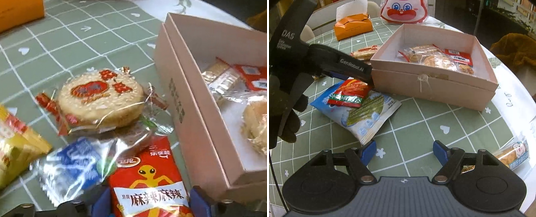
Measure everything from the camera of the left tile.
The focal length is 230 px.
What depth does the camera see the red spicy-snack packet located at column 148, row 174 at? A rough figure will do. It's about 156 millimeters away.
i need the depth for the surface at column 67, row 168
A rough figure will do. The camera is 161 millimeters from the surface at column 67, row 168.
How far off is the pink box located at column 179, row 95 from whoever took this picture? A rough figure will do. Estimated at 200 millimeters.
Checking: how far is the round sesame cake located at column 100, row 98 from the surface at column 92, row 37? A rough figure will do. 146 millimeters
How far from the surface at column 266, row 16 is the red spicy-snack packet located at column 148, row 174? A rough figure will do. The distance is about 715 millimeters.
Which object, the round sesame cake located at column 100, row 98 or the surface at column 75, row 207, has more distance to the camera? The round sesame cake located at column 100, row 98 is the farther one.
